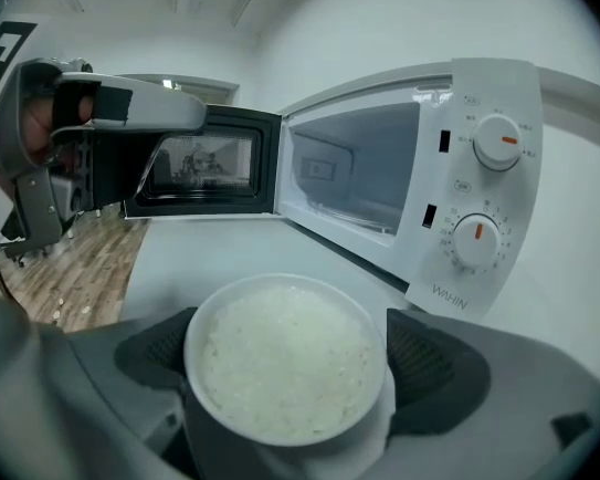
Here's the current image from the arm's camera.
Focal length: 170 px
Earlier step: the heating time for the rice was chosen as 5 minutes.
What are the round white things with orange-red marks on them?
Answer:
Microwave control knobs
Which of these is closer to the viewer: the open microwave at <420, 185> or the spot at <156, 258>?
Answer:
the open microwave at <420, 185>
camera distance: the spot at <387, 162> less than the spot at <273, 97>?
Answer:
yes
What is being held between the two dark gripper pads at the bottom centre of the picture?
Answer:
A bowl of white rice
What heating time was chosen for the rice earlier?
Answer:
The heating time chosen was 5 minutes.
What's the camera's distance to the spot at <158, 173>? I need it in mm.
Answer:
~266 millimetres
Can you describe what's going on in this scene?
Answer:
A gripper is holding a white bowl of rice in front of a white microwave with its door open. Another gripper-like device is at the left, near the open door. The room has white walls and a wood-look floor.
